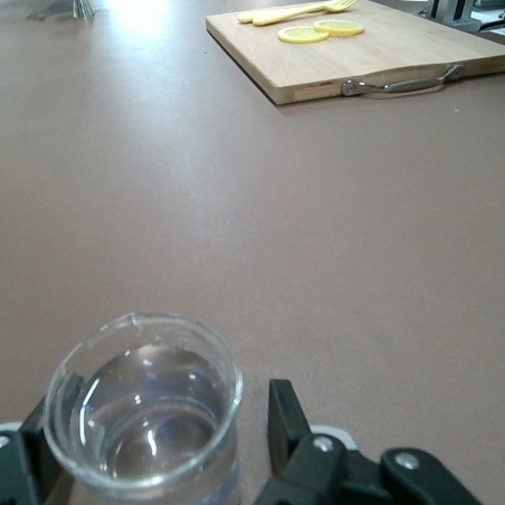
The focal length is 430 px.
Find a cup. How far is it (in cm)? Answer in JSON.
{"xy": [142, 401], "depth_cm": 14.8}
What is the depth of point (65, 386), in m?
0.143
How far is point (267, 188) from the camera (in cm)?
27.9
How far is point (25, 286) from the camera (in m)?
0.224
